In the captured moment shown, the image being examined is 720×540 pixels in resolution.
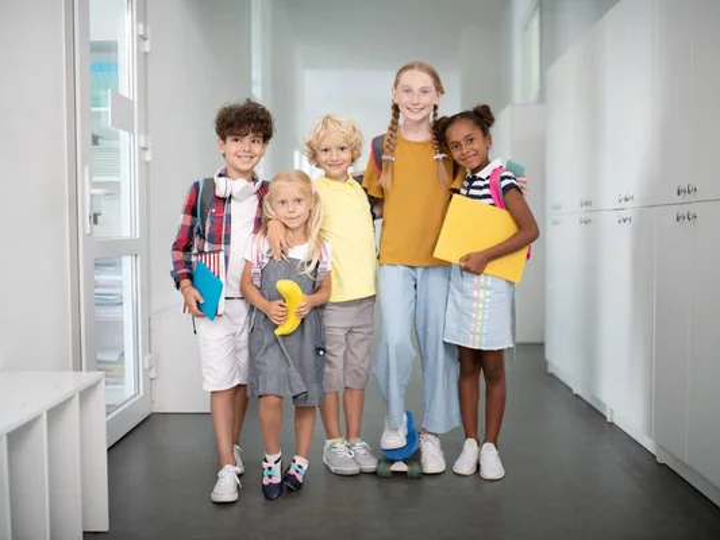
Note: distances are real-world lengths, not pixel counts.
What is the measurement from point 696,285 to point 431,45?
459 cm

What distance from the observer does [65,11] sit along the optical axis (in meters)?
2.31

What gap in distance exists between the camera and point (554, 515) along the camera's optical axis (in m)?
2.02

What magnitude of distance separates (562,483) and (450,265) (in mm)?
781

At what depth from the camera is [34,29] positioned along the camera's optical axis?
2.15 m

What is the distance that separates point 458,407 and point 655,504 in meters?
0.67

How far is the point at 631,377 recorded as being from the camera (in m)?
2.70

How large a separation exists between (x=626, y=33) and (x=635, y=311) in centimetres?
107

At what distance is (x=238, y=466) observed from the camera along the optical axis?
92.3 inches

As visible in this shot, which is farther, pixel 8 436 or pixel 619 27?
pixel 619 27

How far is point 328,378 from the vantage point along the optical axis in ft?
7.54

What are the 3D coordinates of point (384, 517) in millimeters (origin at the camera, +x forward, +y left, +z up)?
(2012, -68, -694)

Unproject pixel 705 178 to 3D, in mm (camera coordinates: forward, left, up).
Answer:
(2089, -1005, 265)

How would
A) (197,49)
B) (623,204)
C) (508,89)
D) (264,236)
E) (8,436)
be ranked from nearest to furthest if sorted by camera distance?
(8,436)
(264,236)
(623,204)
(197,49)
(508,89)

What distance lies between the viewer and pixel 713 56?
2058 millimetres

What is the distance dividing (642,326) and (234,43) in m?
2.89

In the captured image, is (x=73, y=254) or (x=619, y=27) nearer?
(x=73, y=254)

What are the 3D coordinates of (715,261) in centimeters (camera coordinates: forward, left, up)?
(204, -101, 2)

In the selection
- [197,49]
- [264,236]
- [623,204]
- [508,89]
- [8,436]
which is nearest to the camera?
[8,436]

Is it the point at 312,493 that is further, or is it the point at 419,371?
the point at 419,371

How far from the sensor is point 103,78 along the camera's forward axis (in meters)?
2.70

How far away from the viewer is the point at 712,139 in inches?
81.0

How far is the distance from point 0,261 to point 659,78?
2134 millimetres
